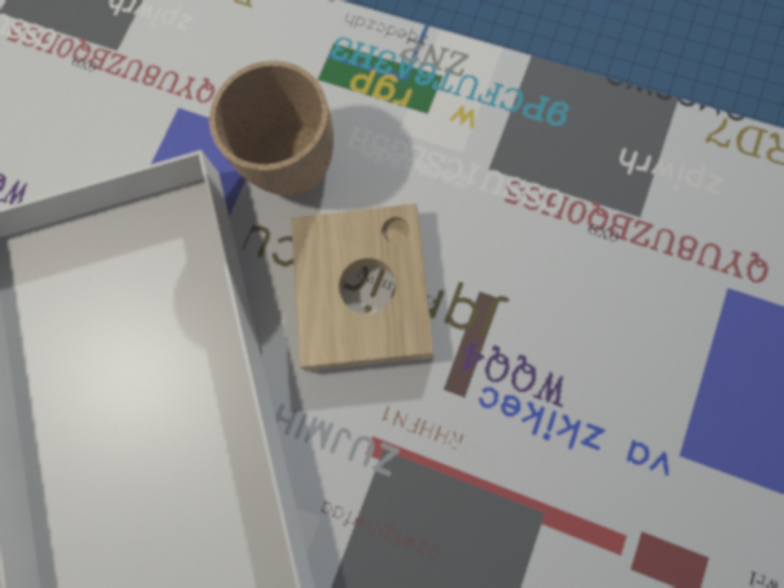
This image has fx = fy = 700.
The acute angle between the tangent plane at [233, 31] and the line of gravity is 90°.
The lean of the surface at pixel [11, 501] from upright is 0°.
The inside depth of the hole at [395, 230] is 0.4 centimeters.
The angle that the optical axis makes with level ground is 75°.
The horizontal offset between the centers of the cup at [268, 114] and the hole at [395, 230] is 7.1 centimeters.
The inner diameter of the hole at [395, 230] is 1.4 centimeters.
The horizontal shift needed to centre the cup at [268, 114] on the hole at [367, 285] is 8.3 centimeters.
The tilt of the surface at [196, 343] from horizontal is 0°.
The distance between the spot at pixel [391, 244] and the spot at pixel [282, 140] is 8.4 centimeters.
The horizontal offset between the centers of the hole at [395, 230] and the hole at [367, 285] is 3.1 centimeters.
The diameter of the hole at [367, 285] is 2.8 centimeters.
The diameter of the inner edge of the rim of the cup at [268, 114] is 5.0 centimeters.
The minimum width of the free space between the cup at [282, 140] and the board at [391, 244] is 1.2 centimeters.
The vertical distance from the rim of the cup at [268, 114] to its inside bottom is 4.6 centimeters.
